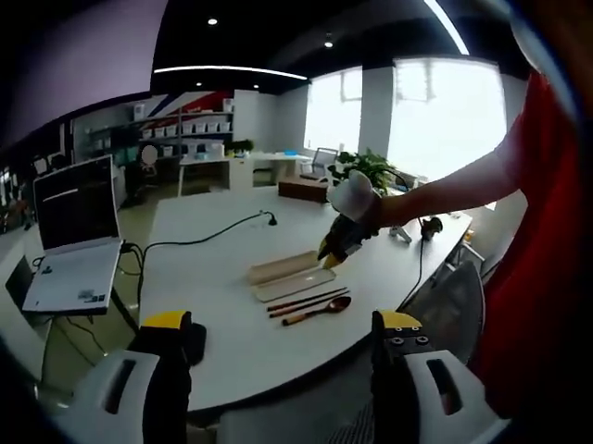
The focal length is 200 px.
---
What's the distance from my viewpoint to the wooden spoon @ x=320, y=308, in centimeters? 44.3 centimeters
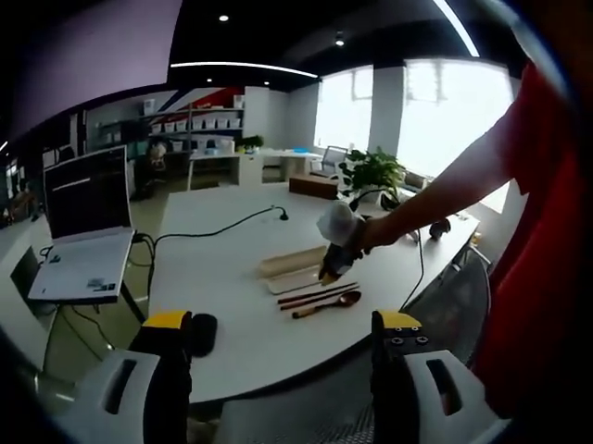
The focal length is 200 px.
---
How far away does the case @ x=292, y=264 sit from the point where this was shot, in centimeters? 56.8 centimeters
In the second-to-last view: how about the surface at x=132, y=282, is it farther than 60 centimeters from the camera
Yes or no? Yes
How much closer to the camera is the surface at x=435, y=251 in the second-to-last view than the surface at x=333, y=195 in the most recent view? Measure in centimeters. 45.5 centimeters
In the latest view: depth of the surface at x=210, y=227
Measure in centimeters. 74.6 centimeters
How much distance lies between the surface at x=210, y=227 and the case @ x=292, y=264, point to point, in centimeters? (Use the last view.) 38.5 centimeters
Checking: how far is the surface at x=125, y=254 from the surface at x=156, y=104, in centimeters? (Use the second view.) 608.3 centimeters
